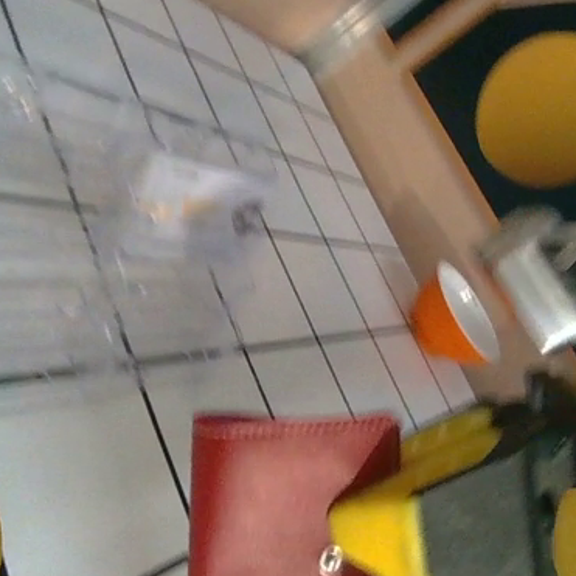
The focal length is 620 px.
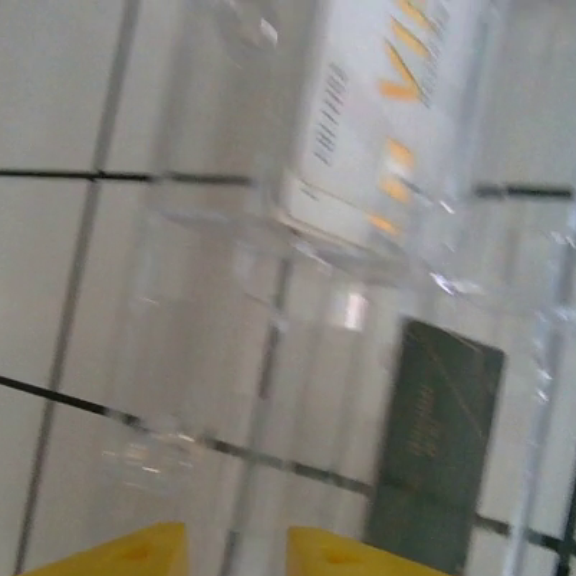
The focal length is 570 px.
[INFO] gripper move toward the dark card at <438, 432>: 1.7 inches right / 0.0 inches up / 1.3 inches forward.
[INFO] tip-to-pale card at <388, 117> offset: 1.2 inches right / 2.5 inches up / 2.2 inches forward.
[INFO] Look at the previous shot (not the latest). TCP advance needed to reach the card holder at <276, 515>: 3.3 inches.
